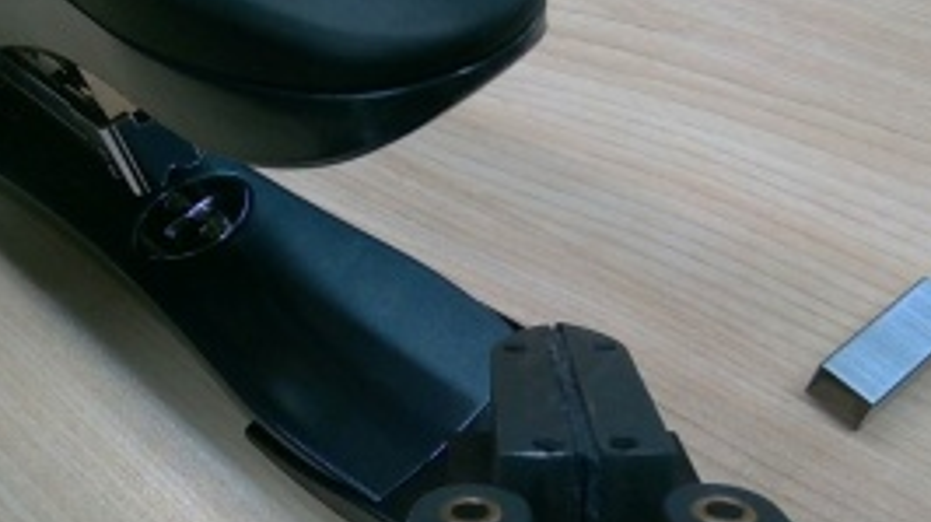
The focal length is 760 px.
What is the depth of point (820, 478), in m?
0.143
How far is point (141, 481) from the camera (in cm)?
15.2
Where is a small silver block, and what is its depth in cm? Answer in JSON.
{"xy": [883, 355], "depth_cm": 14.7}
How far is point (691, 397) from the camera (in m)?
0.155
